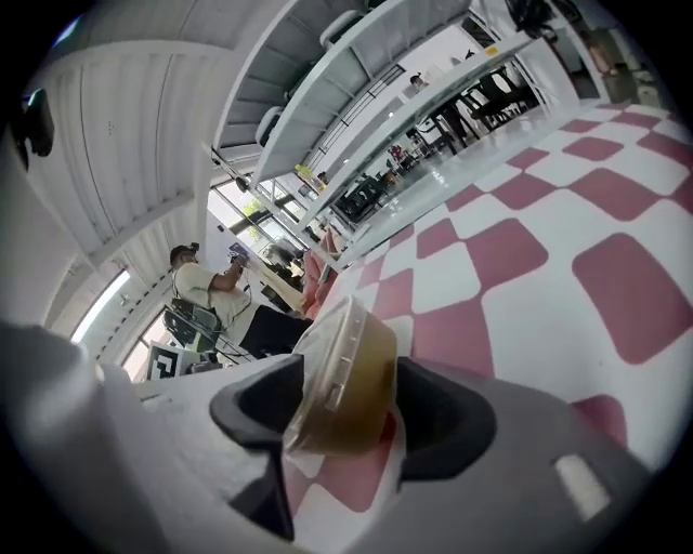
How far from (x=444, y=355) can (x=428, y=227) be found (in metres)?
0.226

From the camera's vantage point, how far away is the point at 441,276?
173mm

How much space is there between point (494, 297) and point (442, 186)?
867 mm

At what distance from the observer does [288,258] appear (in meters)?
4.838

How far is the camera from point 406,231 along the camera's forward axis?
33.1cm

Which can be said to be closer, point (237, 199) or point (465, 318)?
point (465, 318)

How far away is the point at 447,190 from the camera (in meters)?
0.658

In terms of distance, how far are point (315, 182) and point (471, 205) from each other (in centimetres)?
90.9

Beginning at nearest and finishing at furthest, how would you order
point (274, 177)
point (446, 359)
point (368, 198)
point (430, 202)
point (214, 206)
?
point (446, 359)
point (430, 202)
point (274, 177)
point (368, 198)
point (214, 206)

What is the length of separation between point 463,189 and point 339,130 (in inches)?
282.07

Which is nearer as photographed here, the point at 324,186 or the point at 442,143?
the point at 324,186

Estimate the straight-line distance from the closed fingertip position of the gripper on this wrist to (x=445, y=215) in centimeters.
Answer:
27.4

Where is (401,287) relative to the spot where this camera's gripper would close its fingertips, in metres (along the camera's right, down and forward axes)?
(0.080, -0.038, 0.113)

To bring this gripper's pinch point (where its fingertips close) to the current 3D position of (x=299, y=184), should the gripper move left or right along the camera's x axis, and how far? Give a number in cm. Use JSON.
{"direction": "left", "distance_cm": 28.9}

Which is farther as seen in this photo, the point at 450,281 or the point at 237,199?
the point at 237,199

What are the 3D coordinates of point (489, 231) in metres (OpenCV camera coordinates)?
(0.164, -0.052, 0.150)

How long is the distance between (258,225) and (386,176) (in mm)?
5075

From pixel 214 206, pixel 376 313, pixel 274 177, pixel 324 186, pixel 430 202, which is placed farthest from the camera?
pixel 214 206

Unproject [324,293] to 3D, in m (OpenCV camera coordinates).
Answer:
(-0.208, 0.154, 1.423)

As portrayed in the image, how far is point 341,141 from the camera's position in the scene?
5238 millimetres

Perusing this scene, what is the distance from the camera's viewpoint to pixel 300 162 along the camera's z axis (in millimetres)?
1275

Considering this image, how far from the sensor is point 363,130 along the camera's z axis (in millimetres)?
5047

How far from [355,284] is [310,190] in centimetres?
81.0

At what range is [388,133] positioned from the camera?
578 mm

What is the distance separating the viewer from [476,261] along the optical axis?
0.144 meters

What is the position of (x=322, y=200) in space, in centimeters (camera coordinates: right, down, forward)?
(-14.8, -43.5, 88.4)
